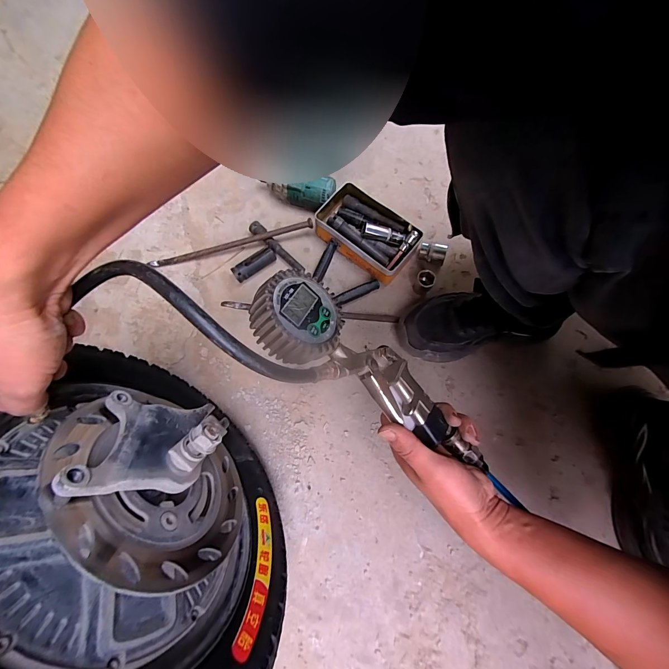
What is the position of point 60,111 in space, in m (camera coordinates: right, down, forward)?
(-0.129, -0.105, 0.152)

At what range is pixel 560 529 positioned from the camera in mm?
274

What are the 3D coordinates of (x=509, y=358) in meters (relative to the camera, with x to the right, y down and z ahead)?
(0.293, 0.041, 0.539)

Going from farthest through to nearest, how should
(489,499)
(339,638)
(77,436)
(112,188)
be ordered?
(339,638)
(489,499)
(77,436)
(112,188)

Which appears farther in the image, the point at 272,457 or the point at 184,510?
the point at 272,457

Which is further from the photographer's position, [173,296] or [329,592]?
[329,592]

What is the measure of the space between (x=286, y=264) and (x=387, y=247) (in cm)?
18.4

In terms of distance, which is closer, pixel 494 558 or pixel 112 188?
pixel 112 188

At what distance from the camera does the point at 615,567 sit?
243mm

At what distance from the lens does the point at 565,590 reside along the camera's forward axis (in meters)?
0.243

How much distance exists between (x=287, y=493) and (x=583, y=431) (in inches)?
18.29

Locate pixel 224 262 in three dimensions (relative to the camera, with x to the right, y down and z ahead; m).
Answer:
(-0.198, -0.129, 0.579)

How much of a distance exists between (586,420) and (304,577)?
1.587 ft

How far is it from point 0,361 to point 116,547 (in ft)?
0.465

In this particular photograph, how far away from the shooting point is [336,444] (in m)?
0.493

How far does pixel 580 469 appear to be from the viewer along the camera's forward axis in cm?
48.9

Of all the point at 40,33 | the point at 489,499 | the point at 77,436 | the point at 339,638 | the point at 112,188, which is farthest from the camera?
the point at 40,33

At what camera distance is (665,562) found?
414mm

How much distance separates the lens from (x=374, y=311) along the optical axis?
0.558m

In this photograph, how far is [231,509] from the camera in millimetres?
315

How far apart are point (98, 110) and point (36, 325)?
131 millimetres

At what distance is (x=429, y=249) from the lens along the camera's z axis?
0.563m

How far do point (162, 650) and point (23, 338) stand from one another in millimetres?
243
